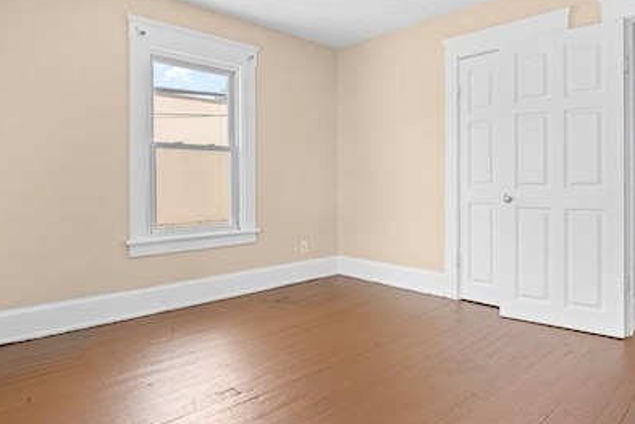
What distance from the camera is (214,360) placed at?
2.82 metres

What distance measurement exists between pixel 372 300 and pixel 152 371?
208cm

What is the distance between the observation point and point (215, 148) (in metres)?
4.33

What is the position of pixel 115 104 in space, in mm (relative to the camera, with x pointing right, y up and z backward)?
(-1567, 844, -3626)

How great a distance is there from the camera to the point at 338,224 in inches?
210

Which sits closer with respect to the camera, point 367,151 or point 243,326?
point 243,326

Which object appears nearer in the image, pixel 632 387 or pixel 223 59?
pixel 632 387

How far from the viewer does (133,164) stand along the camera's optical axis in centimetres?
371

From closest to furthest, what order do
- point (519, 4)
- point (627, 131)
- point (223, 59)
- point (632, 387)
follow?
1. point (632, 387)
2. point (627, 131)
3. point (519, 4)
4. point (223, 59)

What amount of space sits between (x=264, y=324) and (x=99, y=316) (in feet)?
4.11

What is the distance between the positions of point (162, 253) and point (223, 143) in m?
1.21

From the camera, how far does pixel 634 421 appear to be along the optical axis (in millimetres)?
1961

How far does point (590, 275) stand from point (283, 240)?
9.43 ft

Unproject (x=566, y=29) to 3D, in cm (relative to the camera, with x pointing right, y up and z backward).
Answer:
(185, 135, -322)

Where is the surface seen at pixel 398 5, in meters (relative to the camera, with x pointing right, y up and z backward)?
(0.73, 1.83, -3.95)

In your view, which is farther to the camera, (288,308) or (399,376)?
(288,308)

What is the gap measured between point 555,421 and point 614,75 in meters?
2.33

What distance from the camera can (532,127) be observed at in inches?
133

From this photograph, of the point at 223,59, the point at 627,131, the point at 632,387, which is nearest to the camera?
the point at 632,387

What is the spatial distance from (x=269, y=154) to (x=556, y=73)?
8.95 ft

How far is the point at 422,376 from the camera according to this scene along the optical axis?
251 cm

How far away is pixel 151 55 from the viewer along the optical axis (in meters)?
3.80

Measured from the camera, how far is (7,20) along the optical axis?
312cm
